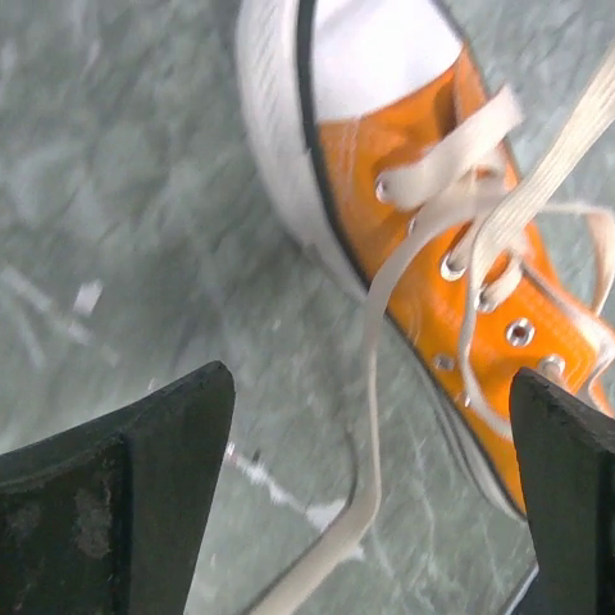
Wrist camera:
how far till the fingertips are even with the shoe at (433, 276)
1. 4.1 cm 2. 1.1 cm 3. 2.2 cm
Answer: 1
What's the horizontal offset of the shoe at (433, 276) from the tool tip in this view?
Answer: right: 1.9 cm
